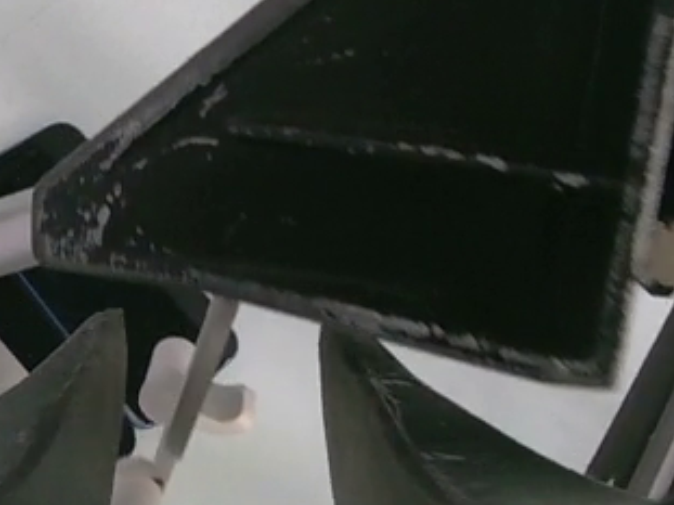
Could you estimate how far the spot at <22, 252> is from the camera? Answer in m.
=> It's about 0.153 meters away.
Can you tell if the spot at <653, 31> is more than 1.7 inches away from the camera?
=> Yes.
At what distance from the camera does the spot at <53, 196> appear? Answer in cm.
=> It's roughly 12.0 centimeters from the lens.
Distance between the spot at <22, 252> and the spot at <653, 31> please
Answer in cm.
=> roughly 11.3 centimeters
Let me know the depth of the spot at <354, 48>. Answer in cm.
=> The spot at <354, 48> sits about 11.1 centimeters away.
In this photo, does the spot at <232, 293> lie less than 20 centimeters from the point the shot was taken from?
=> Yes.
